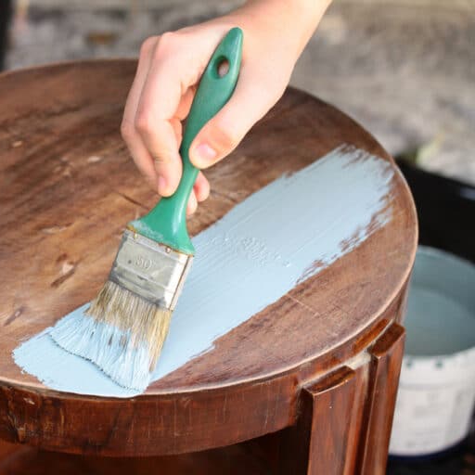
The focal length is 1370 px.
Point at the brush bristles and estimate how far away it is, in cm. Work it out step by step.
Position in the image: (117, 335)
Opposite edges: (60, 320), (162, 346)
Size in the image = √((162 - 60)² + (346 - 320)²) = 105 px
Real size ≈ 6.7 cm
Depth = focal length × real size / size in the image = 1370 × 6.7 / 105 = 87.4 cm
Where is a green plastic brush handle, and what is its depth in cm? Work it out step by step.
Position in the image: (198, 117)
Opposite edges: (160, 243), (235, 28)
Size in the image = √((235 - 160)² + (243 - 28)²) = 228 px
Real size ≈ 14.5 cm
Depth = focal length × real size / size in the image = 1370 × 14.5 / 228 = 87.1 cm
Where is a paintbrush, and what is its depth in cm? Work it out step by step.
Position in the image: (149, 256)
Opposite edges: (105, 370), (238, 28)
Size in the image = √((238 - 105)² + (370 - 28)²) = 367 px
Real size ≈ 23.4 cm
Depth = focal length × real size / size in the image = 1370 × 23.4 / 367 = 87.4 cm
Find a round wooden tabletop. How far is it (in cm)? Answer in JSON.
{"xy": [55, 232], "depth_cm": 97.3}
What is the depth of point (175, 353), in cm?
86.8
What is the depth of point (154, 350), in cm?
85.8
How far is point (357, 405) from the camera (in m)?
0.916
